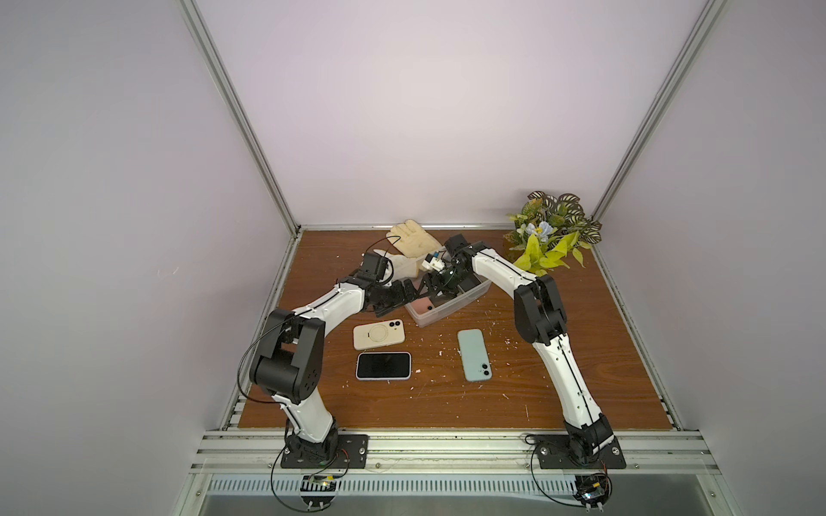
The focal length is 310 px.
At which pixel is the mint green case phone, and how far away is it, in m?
(475, 354), 0.904 m
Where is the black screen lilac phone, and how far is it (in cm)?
(371, 366), 89.1 cm
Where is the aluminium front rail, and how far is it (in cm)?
(390, 452), 76.4 cm
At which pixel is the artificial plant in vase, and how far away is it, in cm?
(548, 231), 84.3 cm
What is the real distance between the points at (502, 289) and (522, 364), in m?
0.292
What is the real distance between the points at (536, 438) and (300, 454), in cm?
57.5
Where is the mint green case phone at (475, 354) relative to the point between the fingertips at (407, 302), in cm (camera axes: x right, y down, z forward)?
19.9, 14.6, -4.2
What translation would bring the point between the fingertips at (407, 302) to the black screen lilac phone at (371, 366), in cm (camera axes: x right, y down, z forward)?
-10.2, 17.6, -5.5
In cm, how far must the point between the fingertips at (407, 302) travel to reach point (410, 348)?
13.6
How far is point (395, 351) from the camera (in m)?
0.932
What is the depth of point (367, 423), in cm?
80.3
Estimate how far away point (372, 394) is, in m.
0.843
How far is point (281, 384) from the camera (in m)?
0.478
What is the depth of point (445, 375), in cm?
87.0
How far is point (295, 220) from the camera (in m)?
1.264
